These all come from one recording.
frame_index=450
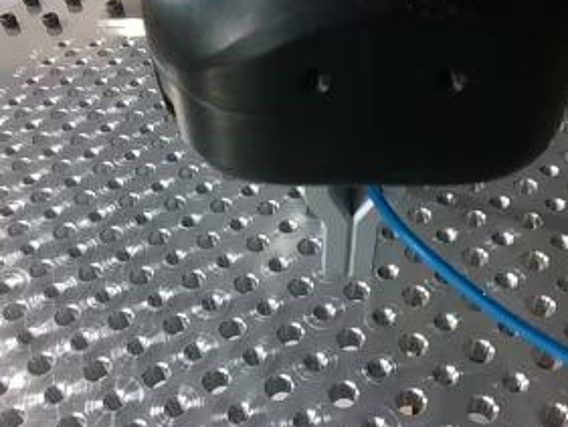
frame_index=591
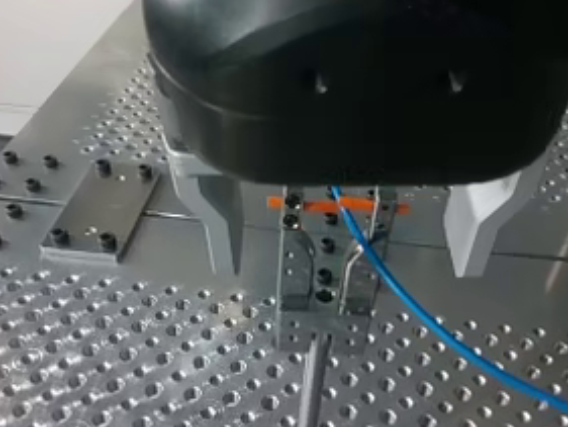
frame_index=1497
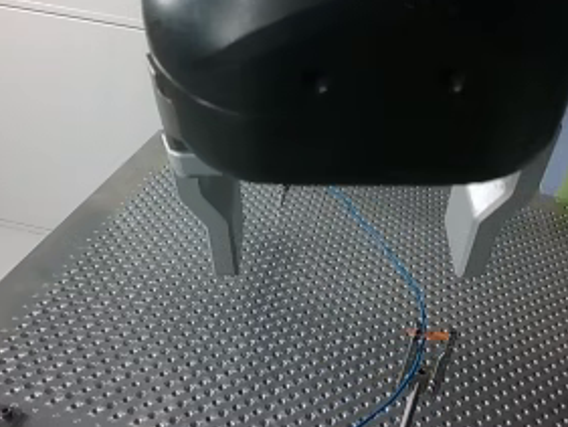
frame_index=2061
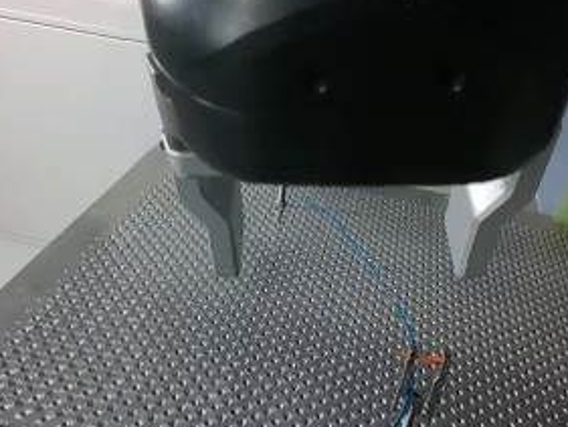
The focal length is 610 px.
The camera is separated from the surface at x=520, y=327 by 76 cm.
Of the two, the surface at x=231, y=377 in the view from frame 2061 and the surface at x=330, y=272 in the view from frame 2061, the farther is the surface at x=330, y=272 in the view from frame 2061.
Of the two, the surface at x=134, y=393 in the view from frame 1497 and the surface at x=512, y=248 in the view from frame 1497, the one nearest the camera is the surface at x=134, y=393 in the view from frame 1497.
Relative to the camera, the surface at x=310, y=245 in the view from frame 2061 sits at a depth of 87 cm.
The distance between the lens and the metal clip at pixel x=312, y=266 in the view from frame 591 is 19 cm.
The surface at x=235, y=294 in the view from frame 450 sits 22 cm from the camera.
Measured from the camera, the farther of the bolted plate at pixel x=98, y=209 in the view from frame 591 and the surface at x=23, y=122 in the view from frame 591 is the surface at x=23, y=122 in the view from frame 591.
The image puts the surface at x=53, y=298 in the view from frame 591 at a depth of 36 cm.
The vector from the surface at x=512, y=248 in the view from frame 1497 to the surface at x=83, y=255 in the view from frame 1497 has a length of 59 cm.
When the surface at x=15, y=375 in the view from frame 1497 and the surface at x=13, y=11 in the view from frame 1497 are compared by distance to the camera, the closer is the surface at x=15, y=375 in the view from frame 1497.
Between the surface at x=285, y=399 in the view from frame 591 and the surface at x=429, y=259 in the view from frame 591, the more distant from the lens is the surface at x=429, y=259 in the view from frame 591.
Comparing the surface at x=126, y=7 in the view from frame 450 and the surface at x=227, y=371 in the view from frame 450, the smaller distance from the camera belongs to the surface at x=227, y=371 in the view from frame 450.
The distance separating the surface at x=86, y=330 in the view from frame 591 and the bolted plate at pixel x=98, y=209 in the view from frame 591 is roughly 10 cm.
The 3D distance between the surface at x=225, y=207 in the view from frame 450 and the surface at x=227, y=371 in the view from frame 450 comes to 8 cm.
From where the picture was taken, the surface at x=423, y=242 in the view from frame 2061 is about 91 cm away.
